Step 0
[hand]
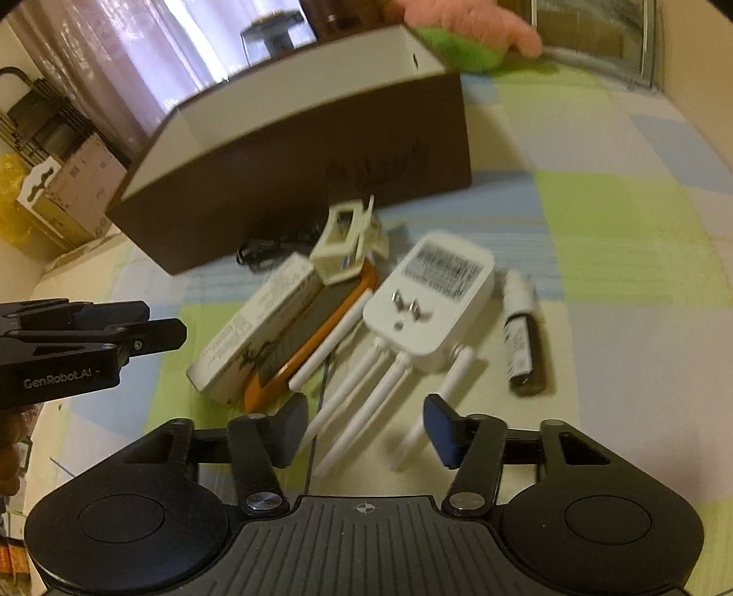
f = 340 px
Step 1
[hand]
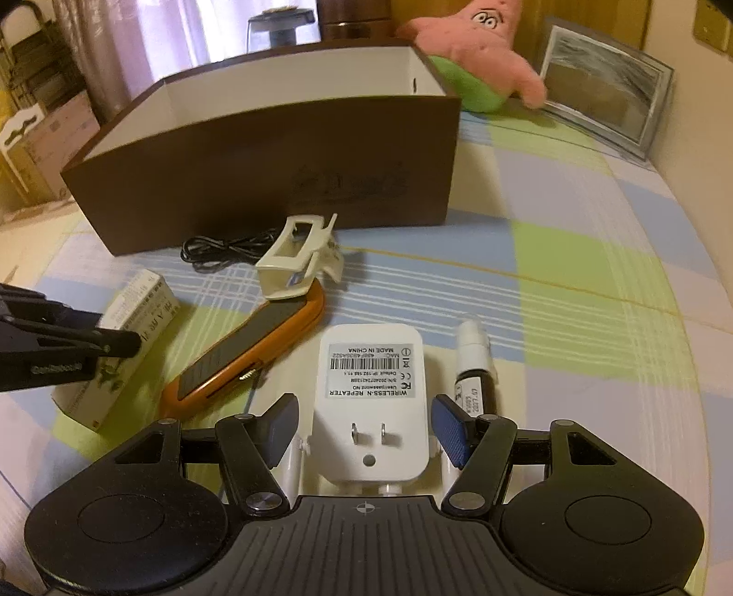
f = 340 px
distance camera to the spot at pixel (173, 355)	228 mm
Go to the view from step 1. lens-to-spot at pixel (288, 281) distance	220 mm
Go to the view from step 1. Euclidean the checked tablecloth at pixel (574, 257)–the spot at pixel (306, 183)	236 mm
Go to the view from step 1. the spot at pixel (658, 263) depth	261 mm
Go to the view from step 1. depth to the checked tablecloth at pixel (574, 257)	267 mm
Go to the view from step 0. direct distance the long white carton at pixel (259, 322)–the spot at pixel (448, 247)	142 mm
